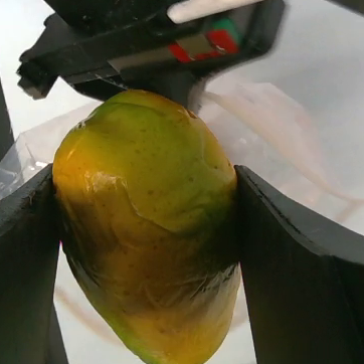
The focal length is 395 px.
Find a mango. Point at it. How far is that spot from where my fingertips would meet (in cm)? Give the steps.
Where the fingertips would meet: pixel (151, 173), depth: about 14.9 cm
Mango: pixel (148, 258), depth: about 11.7 cm
Forward = object depth - fingertip depth = 11.7 - 14.9 = -3.2 cm
Right of the fingertips: about -0.1 cm
Down from the fingertips: about 2.2 cm
Distance = sqrt(forward^2 + right^2 + down^2) = sqrt((-3.2)^2 + (-0.1)^2 + 2.2^2) = 3.9 cm
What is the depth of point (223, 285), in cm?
13.5
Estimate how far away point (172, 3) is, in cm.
10.9
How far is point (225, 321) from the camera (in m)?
0.14
